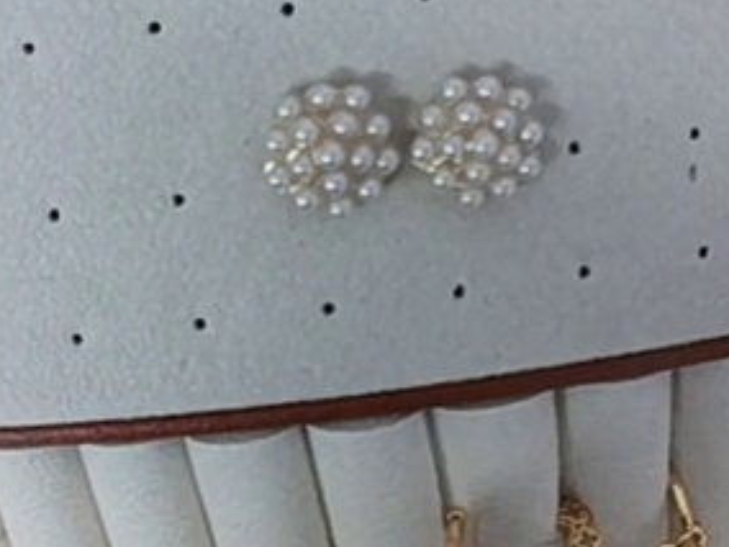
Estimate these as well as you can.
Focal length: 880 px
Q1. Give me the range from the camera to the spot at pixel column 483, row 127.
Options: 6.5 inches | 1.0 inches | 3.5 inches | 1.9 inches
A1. 3.5 inches

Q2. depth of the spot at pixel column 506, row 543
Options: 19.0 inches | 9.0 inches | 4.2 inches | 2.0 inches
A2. 4.2 inches

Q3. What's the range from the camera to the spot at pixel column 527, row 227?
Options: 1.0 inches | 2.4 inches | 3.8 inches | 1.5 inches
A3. 3.8 inches

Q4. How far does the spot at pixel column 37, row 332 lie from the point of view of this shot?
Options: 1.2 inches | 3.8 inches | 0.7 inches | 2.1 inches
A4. 3.8 inches

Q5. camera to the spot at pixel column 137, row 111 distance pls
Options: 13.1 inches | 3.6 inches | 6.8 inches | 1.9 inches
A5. 3.6 inches

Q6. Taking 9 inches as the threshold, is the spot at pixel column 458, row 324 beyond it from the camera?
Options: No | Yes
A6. No

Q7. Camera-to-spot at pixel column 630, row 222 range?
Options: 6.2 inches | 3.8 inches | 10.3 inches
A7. 3.8 inches

